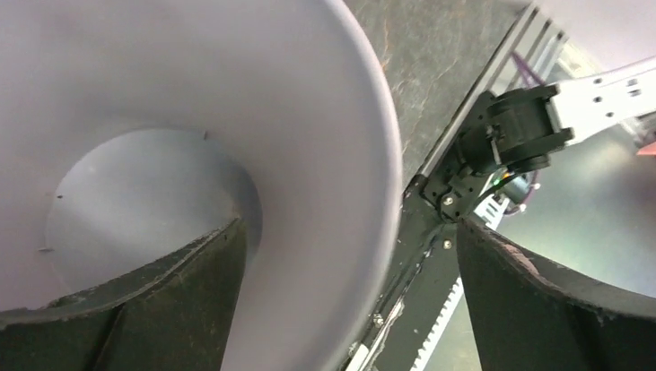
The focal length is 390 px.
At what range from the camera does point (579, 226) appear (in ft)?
1.787

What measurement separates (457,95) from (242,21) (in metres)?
0.387

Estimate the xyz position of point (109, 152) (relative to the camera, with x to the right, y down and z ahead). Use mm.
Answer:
(-211, -32, 389)

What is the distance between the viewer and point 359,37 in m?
0.179

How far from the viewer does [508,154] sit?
39.1 cm

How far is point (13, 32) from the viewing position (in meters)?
0.217

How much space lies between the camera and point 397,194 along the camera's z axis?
0.169 m

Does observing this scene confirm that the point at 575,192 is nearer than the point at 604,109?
No

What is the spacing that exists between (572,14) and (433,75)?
0.278 metres

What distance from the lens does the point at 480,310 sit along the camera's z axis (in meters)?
0.118

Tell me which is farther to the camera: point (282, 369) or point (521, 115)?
point (521, 115)

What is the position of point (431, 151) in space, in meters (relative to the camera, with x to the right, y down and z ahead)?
(0.137, -0.044, 0.503)

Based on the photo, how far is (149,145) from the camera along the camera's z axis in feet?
1.315

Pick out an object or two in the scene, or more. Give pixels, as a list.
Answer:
- trash bin (310, 142)

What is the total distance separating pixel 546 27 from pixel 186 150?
591mm

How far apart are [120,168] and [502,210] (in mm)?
458

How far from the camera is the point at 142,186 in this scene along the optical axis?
391mm

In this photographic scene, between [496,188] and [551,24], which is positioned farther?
[551,24]
